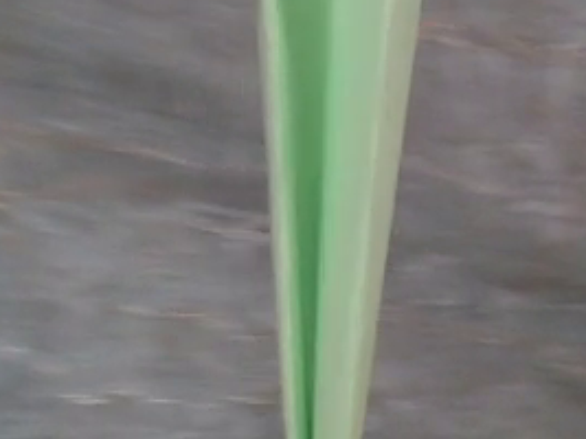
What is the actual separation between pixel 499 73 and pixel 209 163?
10.6 centimetres

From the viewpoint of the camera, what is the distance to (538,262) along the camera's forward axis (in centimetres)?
27.9

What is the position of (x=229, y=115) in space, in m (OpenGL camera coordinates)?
(-0.021, 0.035, -0.291)

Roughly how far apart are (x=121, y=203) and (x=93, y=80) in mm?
46

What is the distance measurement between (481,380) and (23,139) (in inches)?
6.57

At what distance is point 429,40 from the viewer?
0.305 m

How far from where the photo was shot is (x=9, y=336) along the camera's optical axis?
10.32 inches

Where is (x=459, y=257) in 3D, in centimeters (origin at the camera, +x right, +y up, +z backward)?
(5.4, -1.3, -27.8)

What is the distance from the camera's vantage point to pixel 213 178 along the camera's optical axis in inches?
11.14

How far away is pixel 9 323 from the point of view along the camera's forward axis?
0.264 metres

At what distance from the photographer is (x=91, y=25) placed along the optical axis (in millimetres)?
300

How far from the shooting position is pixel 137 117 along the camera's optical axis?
0.949 ft

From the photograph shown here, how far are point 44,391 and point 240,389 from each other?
58 mm

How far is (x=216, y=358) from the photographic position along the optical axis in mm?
263

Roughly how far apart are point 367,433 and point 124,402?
0.074 meters

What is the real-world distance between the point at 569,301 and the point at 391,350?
6.1 centimetres

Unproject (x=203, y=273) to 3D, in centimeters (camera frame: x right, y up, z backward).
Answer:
(-2.8, -1.7, -27.2)

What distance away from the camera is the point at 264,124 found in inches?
11.42
